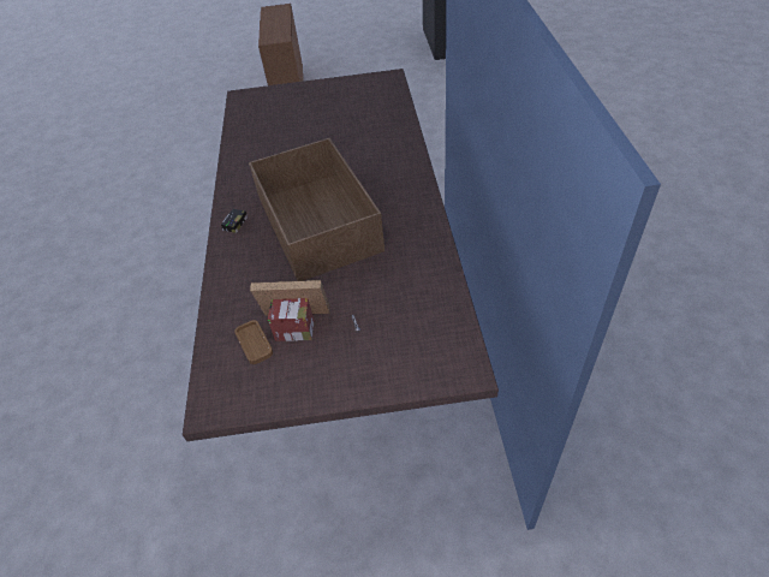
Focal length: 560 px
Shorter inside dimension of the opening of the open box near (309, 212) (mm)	199 millimeters
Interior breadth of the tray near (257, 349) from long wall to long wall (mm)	41 millimeters
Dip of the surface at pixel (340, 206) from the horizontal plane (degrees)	0 deg
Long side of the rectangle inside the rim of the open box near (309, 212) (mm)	313 millimeters
